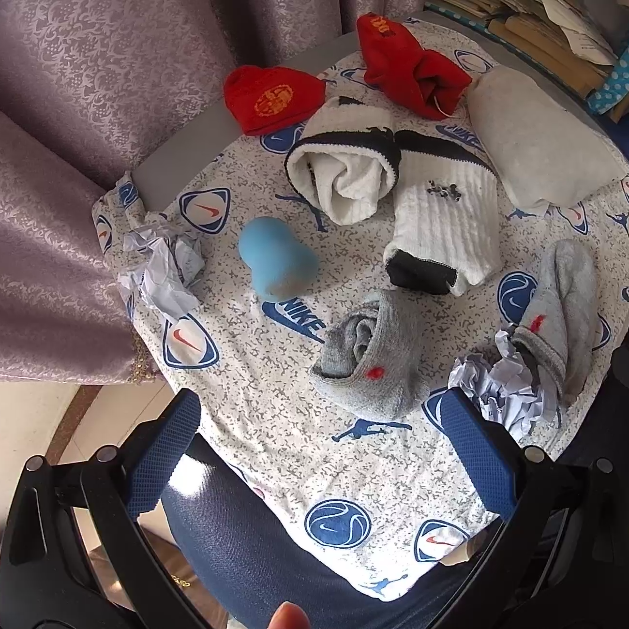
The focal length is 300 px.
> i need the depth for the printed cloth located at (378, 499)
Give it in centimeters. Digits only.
16.3
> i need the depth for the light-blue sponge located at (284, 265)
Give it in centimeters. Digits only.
15.8
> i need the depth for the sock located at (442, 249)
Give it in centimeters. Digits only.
14.9
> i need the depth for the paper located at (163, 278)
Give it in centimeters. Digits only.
15.8
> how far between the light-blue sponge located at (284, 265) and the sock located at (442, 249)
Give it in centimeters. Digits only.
8.7
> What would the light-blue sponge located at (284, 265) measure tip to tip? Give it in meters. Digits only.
0.052
